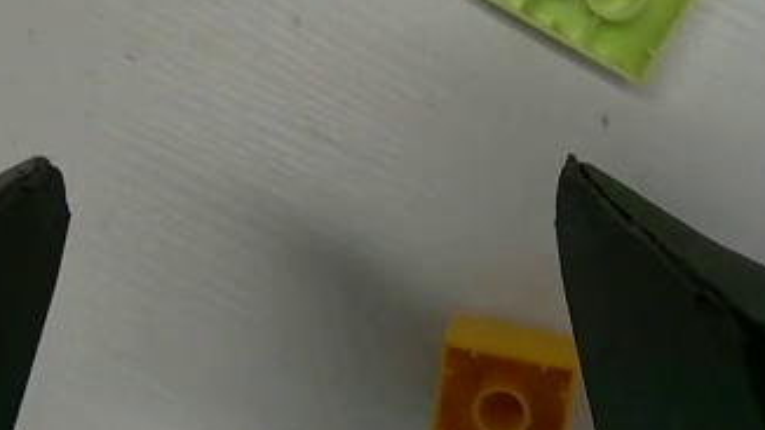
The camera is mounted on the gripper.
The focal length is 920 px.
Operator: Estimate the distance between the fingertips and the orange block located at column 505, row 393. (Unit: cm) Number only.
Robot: 9.9
